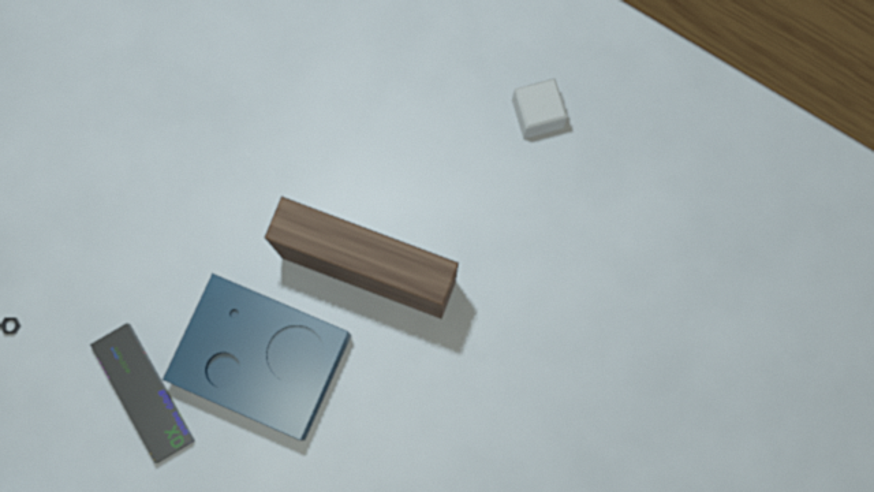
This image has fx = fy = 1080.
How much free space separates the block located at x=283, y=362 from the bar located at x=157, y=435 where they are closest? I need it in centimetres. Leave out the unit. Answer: 0.4
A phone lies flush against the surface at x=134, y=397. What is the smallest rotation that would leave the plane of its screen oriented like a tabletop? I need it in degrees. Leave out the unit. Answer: 0
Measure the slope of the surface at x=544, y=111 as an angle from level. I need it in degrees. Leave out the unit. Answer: 0
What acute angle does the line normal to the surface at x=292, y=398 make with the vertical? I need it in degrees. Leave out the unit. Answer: 0
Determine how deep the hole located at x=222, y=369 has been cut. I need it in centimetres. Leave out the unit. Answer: 0.8
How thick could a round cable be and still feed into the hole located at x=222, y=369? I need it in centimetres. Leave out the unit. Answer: 2.0
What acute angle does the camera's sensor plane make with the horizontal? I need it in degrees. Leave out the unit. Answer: 10
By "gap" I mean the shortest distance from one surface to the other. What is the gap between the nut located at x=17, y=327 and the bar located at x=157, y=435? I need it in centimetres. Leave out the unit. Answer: 4.4
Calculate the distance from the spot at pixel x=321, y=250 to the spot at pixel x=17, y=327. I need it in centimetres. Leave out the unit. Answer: 19.5
